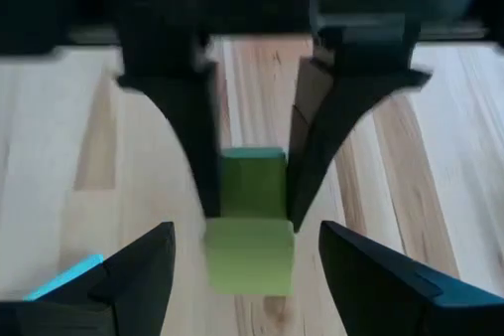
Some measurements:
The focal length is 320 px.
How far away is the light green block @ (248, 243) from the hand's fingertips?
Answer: Roughly 0.3 cm.
